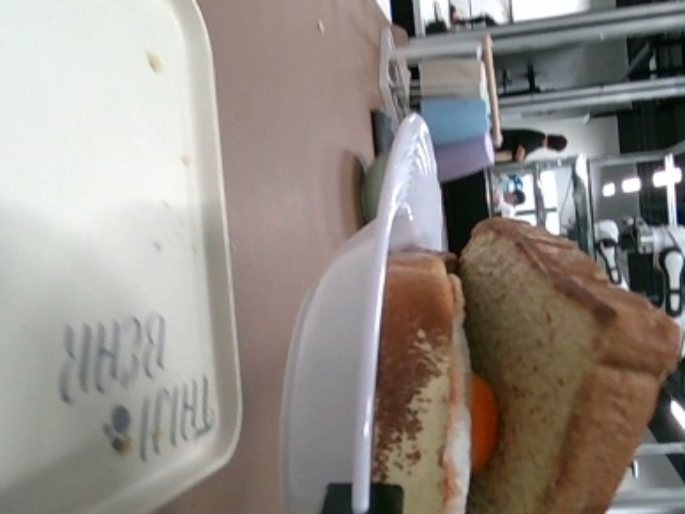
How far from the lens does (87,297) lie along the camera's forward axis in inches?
11.50

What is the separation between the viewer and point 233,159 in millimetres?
468

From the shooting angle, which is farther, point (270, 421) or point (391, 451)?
point (270, 421)

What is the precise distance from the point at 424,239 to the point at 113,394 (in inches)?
5.88

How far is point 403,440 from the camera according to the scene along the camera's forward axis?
160 mm

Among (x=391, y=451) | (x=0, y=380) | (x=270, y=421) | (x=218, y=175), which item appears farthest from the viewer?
(x=270, y=421)

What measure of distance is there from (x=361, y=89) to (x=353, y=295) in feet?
2.56

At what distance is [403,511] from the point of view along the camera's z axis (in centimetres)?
15.3

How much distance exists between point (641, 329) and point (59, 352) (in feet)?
0.70

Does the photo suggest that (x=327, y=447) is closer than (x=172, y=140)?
Yes

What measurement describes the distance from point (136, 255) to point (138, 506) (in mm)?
114

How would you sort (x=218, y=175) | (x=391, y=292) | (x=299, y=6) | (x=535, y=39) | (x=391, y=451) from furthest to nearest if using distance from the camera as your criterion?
(x=535, y=39), (x=299, y=6), (x=218, y=175), (x=391, y=292), (x=391, y=451)

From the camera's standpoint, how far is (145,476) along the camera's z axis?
31.8 cm

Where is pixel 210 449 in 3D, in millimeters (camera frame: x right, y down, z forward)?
(-72, 107, 381)

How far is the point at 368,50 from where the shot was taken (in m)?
1.01

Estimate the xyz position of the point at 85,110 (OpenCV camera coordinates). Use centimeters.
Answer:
(-10.9, -6.2, 30.6)

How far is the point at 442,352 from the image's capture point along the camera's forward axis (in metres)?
0.17

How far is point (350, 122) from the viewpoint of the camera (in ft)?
2.75

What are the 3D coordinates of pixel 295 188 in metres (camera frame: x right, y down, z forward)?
(-0.039, -0.059, 0.601)

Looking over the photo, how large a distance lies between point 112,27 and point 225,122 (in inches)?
5.27

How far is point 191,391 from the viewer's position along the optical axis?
37.1 cm

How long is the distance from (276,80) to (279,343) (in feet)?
0.71
